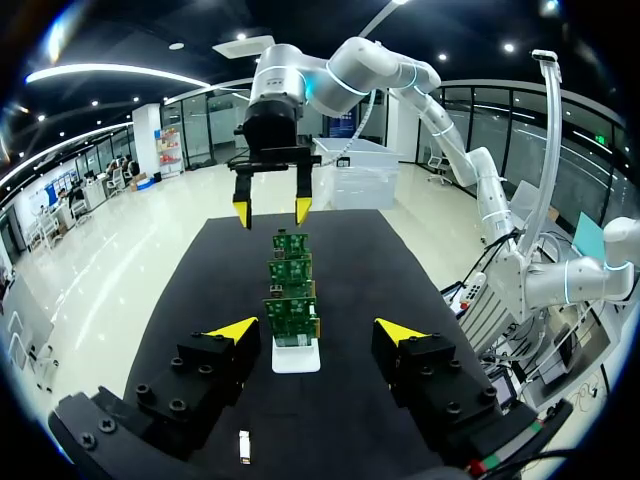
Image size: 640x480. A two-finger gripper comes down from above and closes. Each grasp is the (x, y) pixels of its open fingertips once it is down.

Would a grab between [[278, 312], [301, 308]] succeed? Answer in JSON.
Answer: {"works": false, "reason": "too_narrow"}

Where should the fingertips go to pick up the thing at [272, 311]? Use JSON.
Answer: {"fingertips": [[258, 314], [321, 305]]}

